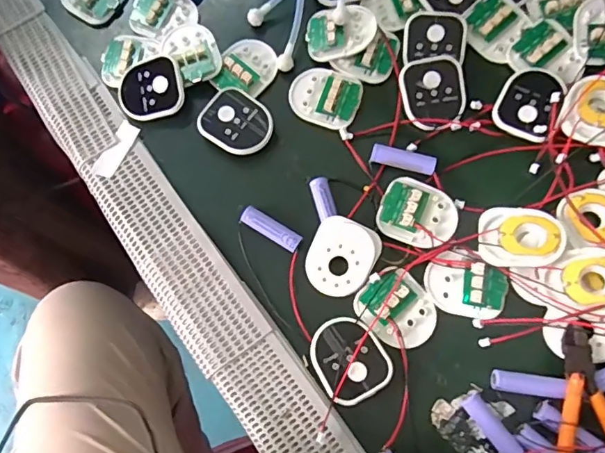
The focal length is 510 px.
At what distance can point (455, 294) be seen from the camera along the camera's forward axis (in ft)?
1.251

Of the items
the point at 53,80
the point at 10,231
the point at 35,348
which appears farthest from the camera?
the point at 10,231

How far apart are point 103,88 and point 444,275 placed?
1.064 feet

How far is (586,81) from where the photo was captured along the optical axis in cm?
40.2

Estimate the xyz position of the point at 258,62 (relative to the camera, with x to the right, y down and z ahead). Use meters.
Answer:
(-0.038, -0.141, 0.438)

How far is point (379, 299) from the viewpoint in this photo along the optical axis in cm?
37.7

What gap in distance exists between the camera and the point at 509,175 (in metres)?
0.416

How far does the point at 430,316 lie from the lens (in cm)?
37.8

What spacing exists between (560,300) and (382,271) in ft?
0.412

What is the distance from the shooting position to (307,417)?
36.0cm

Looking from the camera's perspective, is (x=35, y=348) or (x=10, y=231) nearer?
(x=35, y=348)

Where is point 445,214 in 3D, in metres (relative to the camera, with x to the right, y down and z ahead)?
(0.109, -0.009, 0.394)

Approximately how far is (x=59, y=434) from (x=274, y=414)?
258 mm

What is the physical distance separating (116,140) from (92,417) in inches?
10.59

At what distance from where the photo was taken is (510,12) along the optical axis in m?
0.432

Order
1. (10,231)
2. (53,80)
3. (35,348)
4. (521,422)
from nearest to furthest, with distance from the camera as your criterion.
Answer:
(521,422) < (53,80) < (35,348) < (10,231)

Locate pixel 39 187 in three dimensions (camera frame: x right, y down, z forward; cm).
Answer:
(-32.5, -4.8, 61.4)

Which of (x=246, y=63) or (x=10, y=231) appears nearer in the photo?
(x=246, y=63)

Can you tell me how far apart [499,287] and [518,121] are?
133 millimetres

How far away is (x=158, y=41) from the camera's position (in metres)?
0.439

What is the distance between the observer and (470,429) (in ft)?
1.185

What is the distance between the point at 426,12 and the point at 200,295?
0.978 ft
